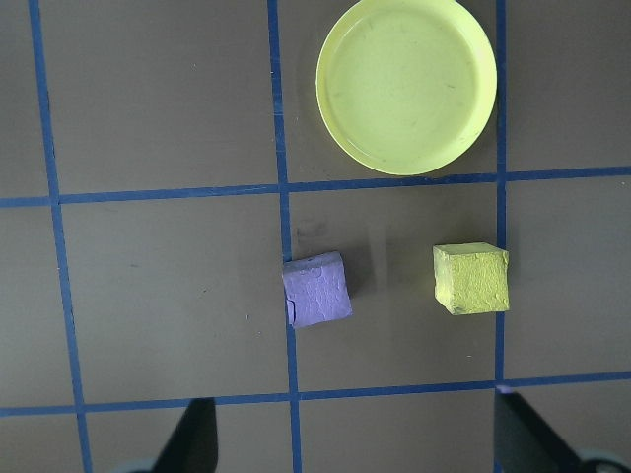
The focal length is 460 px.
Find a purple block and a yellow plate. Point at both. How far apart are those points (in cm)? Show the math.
Purple block: at (316, 293), depth ≈ 44.6 cm
Yellow plate: at (406, 78), depth ≈ 47.4 cm
Gap in the image plane ≈ 23.9 cm
Depth gap = 47.4 - 44.6 = 2.8 cm
Straight-line distance = sqrt(gap in the image plane^2 + depth gap^2) = sqrt(23.9^2 + 2.8^2) = 24.1 cm
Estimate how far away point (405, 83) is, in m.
0.475
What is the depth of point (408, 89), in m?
0.476
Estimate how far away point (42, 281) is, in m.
0.496
